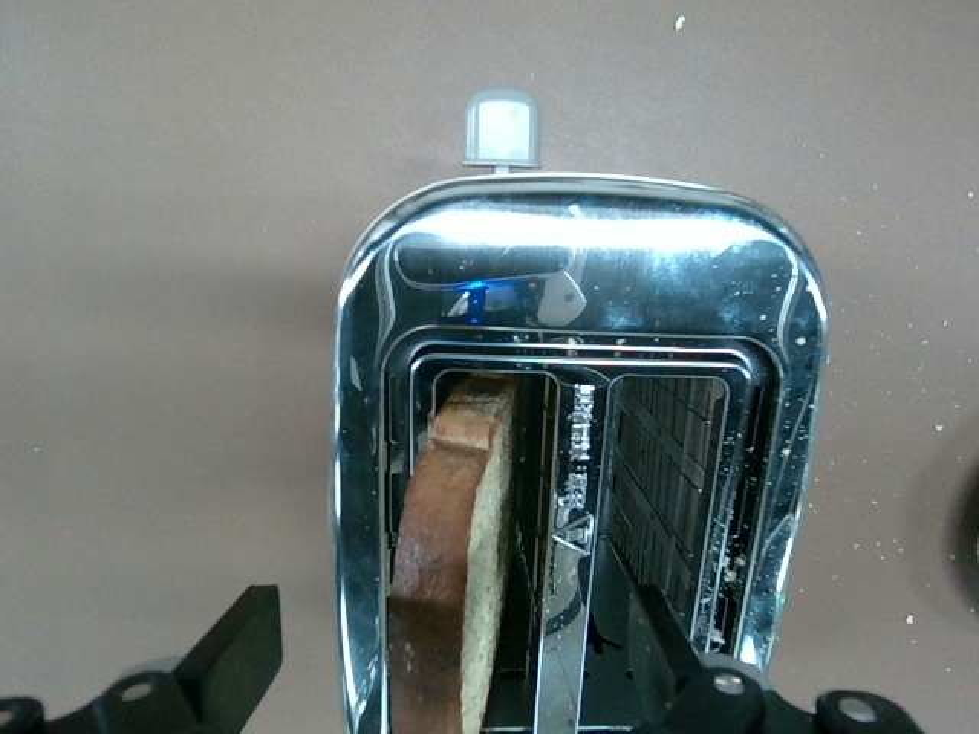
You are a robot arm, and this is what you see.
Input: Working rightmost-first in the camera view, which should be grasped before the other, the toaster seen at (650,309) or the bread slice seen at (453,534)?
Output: the toaster
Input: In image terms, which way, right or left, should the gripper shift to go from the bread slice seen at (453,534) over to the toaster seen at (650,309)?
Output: right
